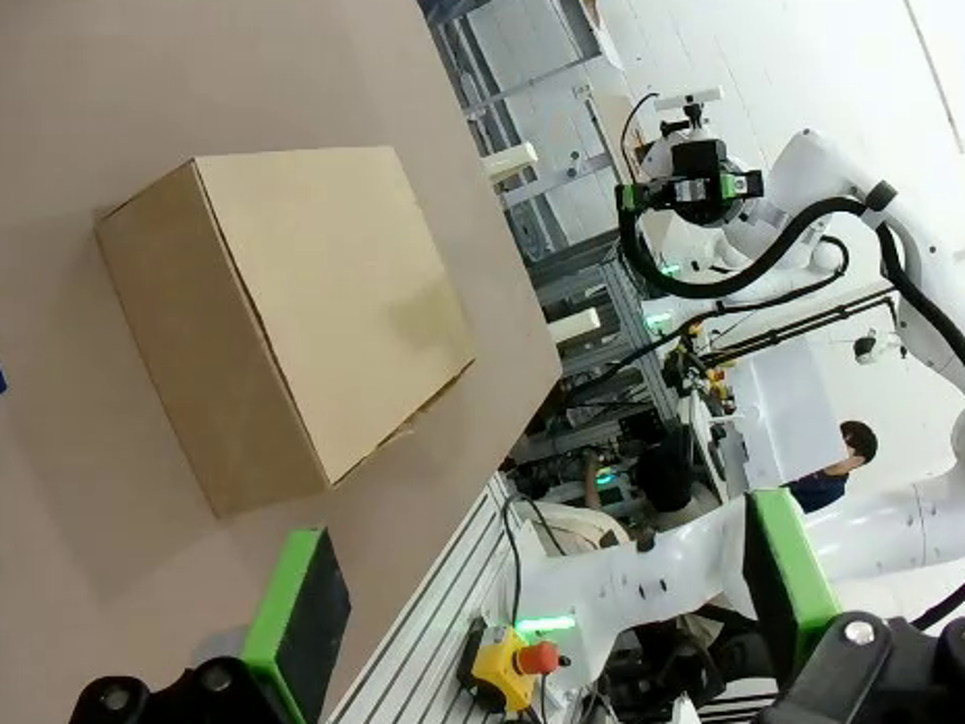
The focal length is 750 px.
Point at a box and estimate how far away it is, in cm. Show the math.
Location: (293, 312)
Edges: (228, 156), (358, 464)
Apparent size = √((358 − 228)² + (464 − 156)²) = 334 px
Real size ≈ 17.8 cm
Distance from the camera = focal length × real size / apparent size = 750 × 17.8 / 334 = 40.0 cm
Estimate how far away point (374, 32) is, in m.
0.822
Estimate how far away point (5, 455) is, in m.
0.274
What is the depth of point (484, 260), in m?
0.931
